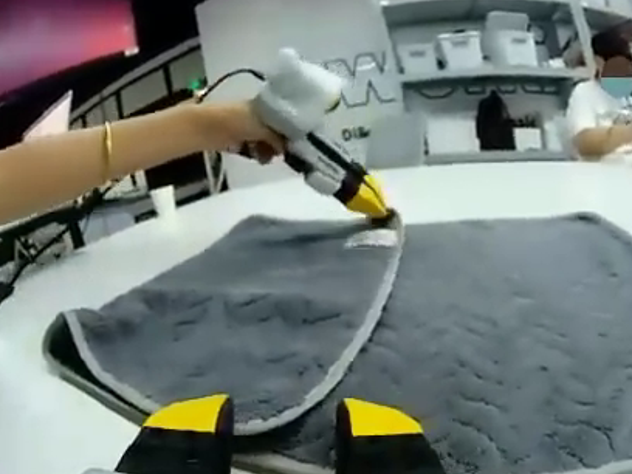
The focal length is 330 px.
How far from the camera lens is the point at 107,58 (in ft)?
1.800

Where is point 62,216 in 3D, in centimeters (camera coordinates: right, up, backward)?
(-55.8, 5.4, -57.2)

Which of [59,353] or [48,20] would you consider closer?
[59,353]

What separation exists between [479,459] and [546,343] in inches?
3.26

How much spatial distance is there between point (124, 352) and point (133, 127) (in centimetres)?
22.2

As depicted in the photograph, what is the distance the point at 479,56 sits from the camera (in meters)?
1.719

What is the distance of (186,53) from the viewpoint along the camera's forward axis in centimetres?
339.7

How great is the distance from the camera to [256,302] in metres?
0.213

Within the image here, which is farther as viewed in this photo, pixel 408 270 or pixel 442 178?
pixel 442 178

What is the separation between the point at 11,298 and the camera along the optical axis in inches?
14.40

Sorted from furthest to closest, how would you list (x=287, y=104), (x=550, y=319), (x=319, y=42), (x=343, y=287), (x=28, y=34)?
1. (x=319, y=42)
2. (x=28, y=34)
3. (x=287, y=104)
4. (x=343, y=287)
5. (x=550, y=319)

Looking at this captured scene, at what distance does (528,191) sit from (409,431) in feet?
1.960

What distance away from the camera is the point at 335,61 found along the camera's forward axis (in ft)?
8.613

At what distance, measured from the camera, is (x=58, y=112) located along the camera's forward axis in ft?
1.793

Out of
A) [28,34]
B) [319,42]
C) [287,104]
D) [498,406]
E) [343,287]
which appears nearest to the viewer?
[498,406]

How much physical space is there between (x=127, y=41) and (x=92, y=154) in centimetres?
51.4

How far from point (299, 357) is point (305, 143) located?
232 millimetres

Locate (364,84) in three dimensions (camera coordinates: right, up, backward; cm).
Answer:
(45.5, 132.2, -262.9)

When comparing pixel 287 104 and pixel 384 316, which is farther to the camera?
pixel 287 104

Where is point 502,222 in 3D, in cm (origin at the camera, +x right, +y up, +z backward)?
(22.2, 1.9, -34.4)

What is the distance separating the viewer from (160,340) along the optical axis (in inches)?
7.30

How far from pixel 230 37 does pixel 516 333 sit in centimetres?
328.2

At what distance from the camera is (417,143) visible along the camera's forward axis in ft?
5.921
